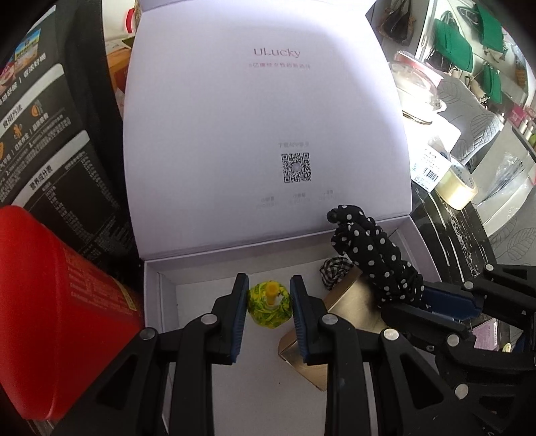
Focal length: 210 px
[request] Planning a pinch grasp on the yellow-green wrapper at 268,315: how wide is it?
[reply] 24 millimetres
